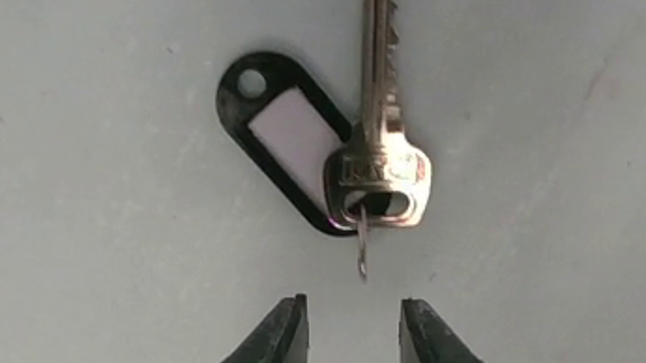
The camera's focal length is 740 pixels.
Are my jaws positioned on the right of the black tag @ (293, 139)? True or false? true
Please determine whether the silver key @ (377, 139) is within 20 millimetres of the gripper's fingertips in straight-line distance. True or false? false
